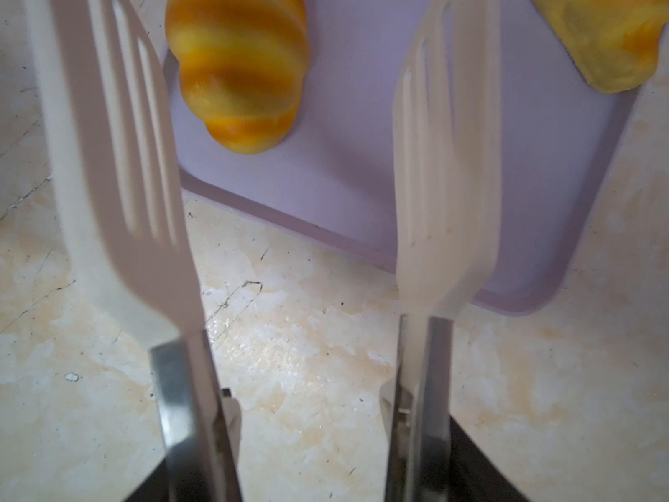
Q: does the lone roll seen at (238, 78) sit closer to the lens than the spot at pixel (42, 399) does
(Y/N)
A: Y
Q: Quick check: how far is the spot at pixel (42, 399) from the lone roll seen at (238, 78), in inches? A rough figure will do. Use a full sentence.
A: The distance of the spot at pixel (42, 399) from the lone roll seen at (238, 78) is about 8 in.
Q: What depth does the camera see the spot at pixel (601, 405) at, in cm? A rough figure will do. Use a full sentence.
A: The z-distance from the camera to the spot at pixel (601, 405) is 22 cm.
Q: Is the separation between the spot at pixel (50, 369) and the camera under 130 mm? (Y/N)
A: N
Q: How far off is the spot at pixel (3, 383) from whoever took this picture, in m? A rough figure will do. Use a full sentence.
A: Measured from the camera, the spot at pixel (3, 383) is 0.16 m away.
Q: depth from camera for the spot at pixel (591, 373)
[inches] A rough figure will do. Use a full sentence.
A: The spot at pixel (591, 373) lies at roughly 9 in from the camera.
